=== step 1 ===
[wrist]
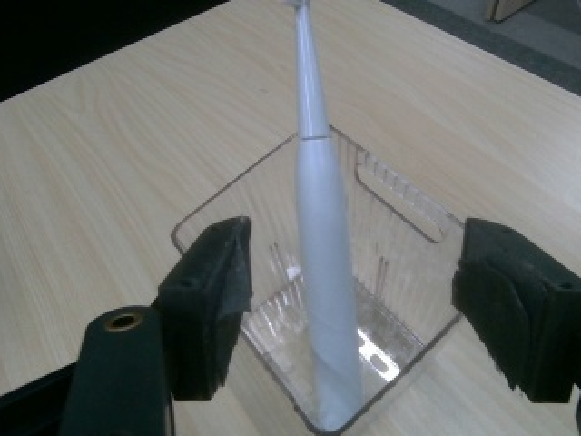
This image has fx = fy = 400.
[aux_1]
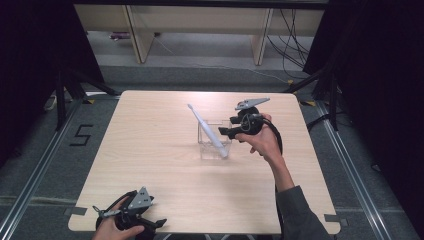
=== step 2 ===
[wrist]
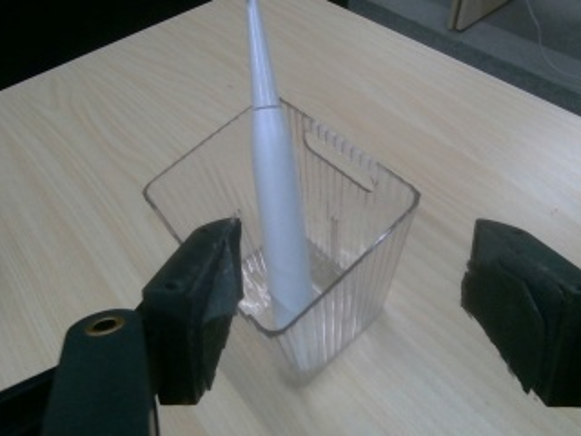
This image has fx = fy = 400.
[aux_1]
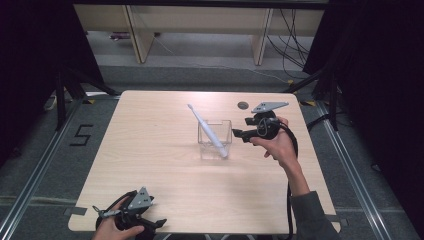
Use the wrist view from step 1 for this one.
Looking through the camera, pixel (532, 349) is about 69 mm away.
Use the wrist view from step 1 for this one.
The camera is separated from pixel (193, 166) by 350 mm.
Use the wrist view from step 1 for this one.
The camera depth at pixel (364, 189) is 192 mm.
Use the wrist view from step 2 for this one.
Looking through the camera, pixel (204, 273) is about 75 mm away.
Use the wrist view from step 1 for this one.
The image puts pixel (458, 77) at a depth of 373 mm.
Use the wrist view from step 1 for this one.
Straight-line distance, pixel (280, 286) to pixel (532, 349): 200 mm.
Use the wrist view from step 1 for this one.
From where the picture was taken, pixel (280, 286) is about 261 mm away.
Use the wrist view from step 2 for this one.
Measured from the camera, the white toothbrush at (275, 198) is 212 mm away.
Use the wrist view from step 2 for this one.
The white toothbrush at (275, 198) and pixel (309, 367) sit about 95 mm from each other.
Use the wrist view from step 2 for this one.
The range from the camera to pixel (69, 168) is 379 mm.
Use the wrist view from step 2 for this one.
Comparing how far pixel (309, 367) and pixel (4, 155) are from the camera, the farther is pixel (4, 155).
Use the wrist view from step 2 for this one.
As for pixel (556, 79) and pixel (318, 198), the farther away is pixel (556, 79).
